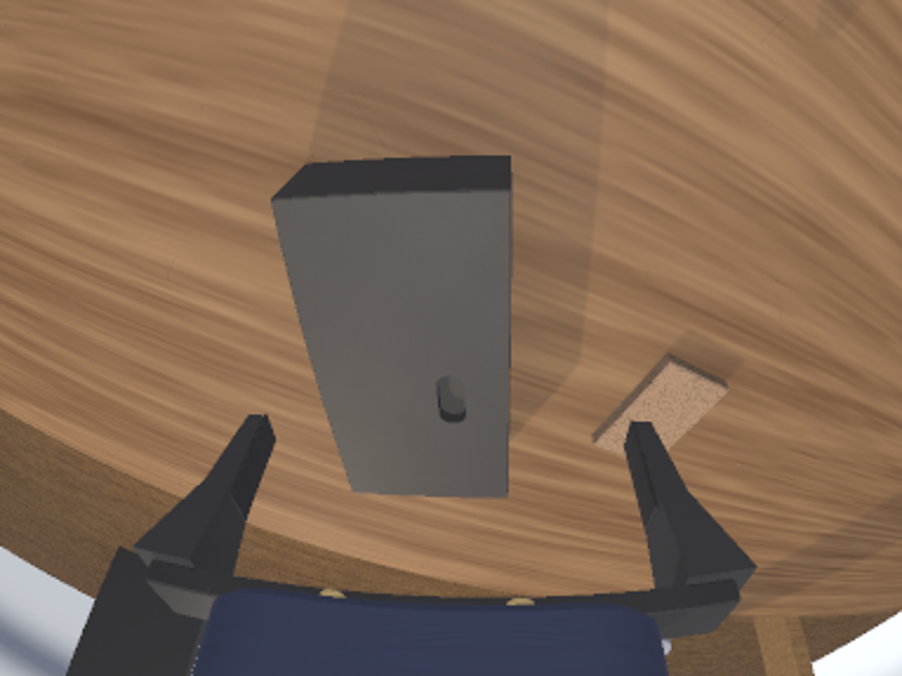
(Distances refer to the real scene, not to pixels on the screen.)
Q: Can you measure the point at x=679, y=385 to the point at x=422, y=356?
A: Roughly 104 millimeters.
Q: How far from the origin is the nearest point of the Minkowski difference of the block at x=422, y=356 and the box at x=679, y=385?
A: Roughly 37 millimeters.
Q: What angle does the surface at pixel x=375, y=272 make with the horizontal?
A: Roughly 0 degrees.
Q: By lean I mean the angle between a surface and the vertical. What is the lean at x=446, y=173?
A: Roughly 0 degrees.
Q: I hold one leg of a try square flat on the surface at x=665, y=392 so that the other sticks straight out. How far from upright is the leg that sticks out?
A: Roughly 1 degree.
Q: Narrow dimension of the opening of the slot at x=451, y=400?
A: Roughly 9 millimeters.
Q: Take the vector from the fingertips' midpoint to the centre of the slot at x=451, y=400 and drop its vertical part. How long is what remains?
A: Roughly 16 millimeters.
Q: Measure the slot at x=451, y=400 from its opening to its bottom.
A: Roughly 5 millimeters.
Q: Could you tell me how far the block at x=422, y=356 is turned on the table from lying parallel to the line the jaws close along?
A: Roughly 88 degrees.
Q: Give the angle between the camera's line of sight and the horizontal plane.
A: Roughly 52 degrees.
